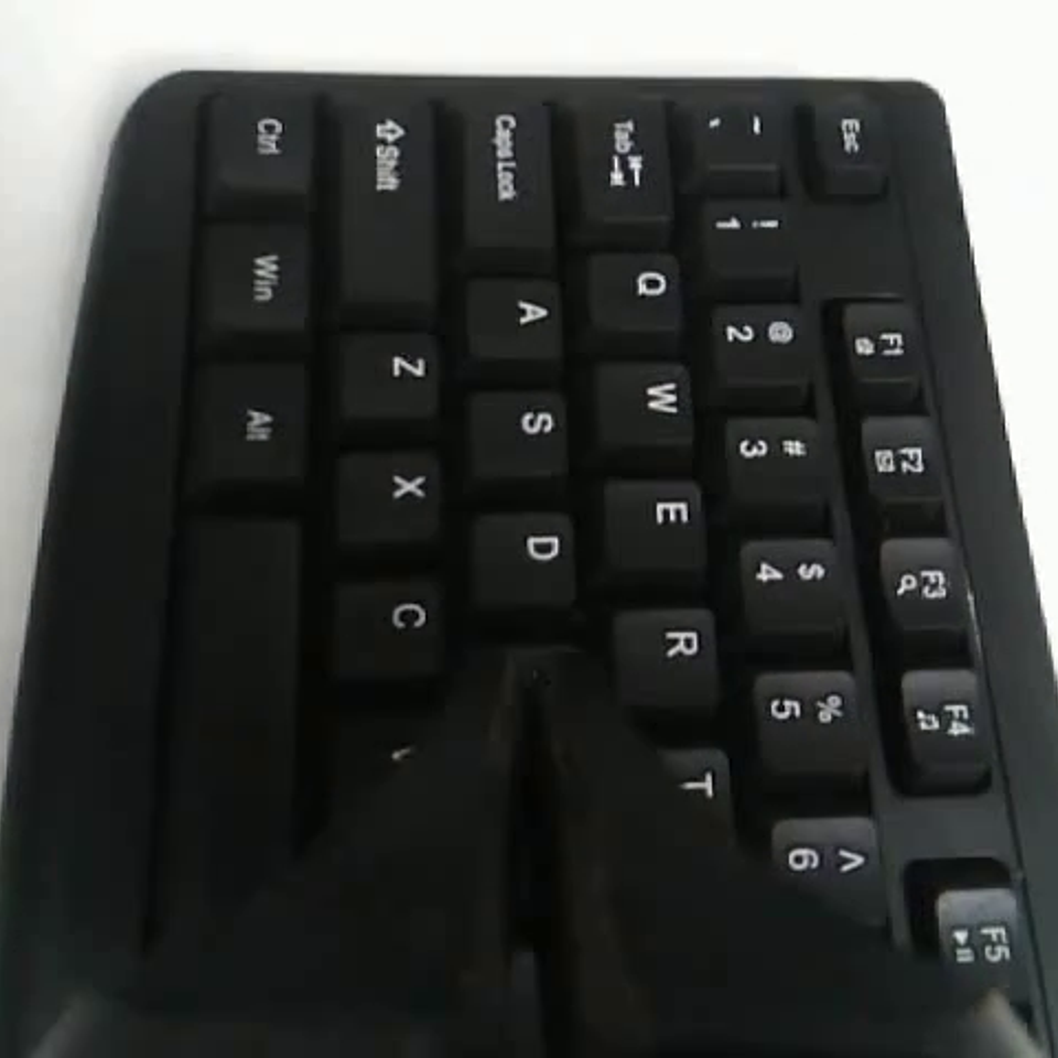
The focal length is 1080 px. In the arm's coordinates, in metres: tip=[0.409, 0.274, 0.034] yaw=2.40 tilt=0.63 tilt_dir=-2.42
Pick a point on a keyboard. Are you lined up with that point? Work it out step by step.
Keyboard: pixel (406, 331)
Spot straight below the gripper: (506, 788)
Gap right in the image ≈ -0.017 m
Gap up in the image ≈ 0.066 m
Image right, in the arm's axes = (cos(yaw), sin(yaw)) = (cos(2.40), sin(2.40)) = (-0.737, 0.675)
Image up, in the arm's axes = (-sin(yaw), cos(yaw)) = (-0.675, -0.737)
Move = gap right * image right + gap up * image up = -0.017 * (-0.737, 0.675) + 0.066 * (-0.675, -0.737) = (-0.032, -0.060) m
Goal = tip + move = (0.409, 0.274) + (-0.032, -0.060) = (0.377, 0.214) m
Length of the move = sqrt((-0.032)^2 + (-0.060)^2) = 0.068 m
Lined up (within 0.02 m)? 0.068 >= 0.02, so no
